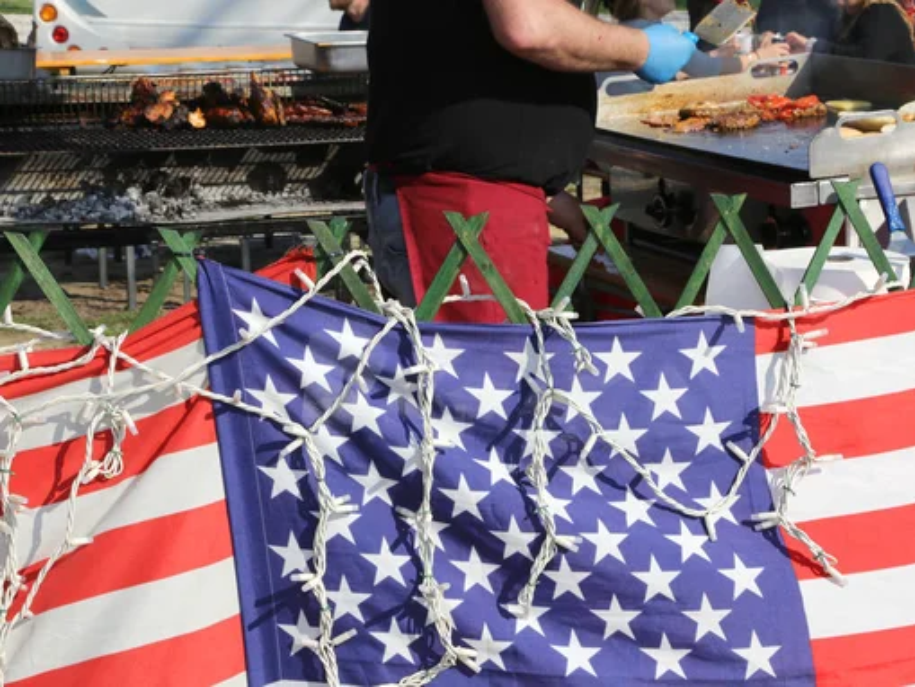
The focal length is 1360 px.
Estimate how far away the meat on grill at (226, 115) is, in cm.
716.8
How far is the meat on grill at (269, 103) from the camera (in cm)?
720.7
